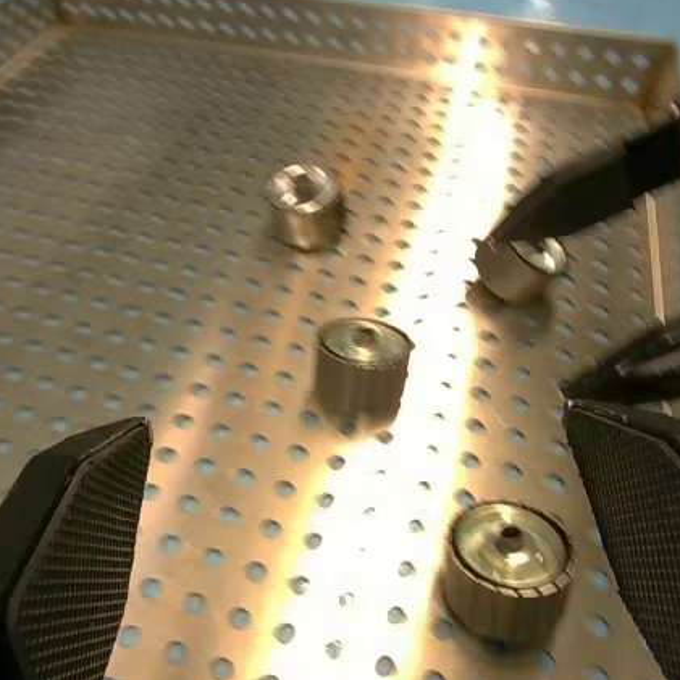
Query: What does the metal roller @ x=511, y=564 measure across? Reply in plain English.
Result: Roughly 0.032 meters.
Query: What distance is the metal roller @ x=511, y=564 from the camera at? Reply in plain English.
Result: It's roughly 0.171 meters from the lens.
